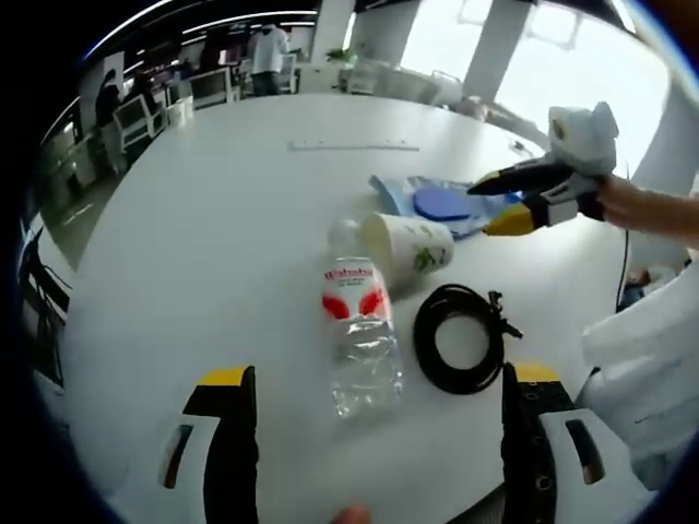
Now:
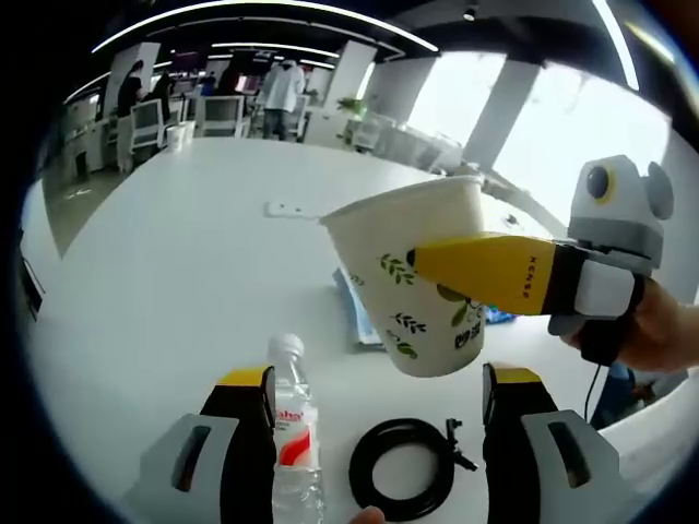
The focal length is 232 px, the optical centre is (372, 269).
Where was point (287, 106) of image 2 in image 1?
[275, 67]
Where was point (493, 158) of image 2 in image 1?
[493, 92]
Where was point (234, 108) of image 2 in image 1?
[221, 80]
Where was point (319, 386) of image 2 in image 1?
hidden
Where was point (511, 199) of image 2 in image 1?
[517, 129]
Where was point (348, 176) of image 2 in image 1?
[357, 113]
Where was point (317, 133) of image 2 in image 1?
[310, 87]
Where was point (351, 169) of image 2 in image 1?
[357, 108]
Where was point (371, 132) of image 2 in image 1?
[366, 78]
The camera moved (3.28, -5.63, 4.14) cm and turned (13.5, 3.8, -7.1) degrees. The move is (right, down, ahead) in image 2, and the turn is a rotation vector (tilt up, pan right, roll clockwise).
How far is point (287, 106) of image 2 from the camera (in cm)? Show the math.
Same point in image 1: (275, 67)
Lens distortion: too large to triangulate
Estimated depth ≈ 196.0 cm
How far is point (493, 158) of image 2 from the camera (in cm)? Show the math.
Same point in image 1: (493, 92)
Lens distortion: too large to triangulate
Estimated depth ≈ 226.8 cm
